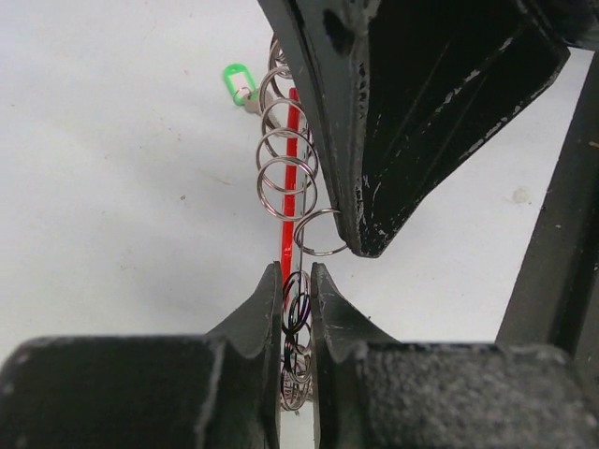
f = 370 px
[request] Please tell me the depth of the point at (518,390) as seen from the camera.
[reply] 3.1 centimeters
[request] Report the depth value at the point at (57,221).
[reply] 29.7 centimeters
[request] Next, the distance between the point at (386,117) and the point at (235,191).
[reply] 21.0 centimeters
[request] the depth at the point at (124,78)?
[reply] 34.9 centimeters
[request] The point at (46,258) — depth?
[reply] 28.6 centimeters
[request] what is distance of the point at (386,117) to the camera
[reply] 9.4 centimeters
[request] As seen in the photo, which lies farther from the camera: the point at (235,191) or the point at (343,200)?
[reply] The point at (235,191)
